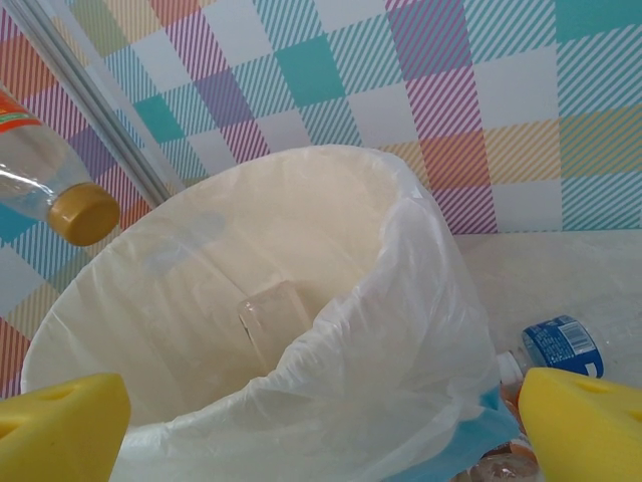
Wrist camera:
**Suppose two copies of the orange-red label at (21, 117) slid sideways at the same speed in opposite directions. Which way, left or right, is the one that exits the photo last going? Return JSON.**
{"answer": "right"}

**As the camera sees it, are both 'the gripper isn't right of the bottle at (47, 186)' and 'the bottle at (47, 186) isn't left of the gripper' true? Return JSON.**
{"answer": "no"}

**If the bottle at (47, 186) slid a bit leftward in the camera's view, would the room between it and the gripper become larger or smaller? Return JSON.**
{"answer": "larger"}

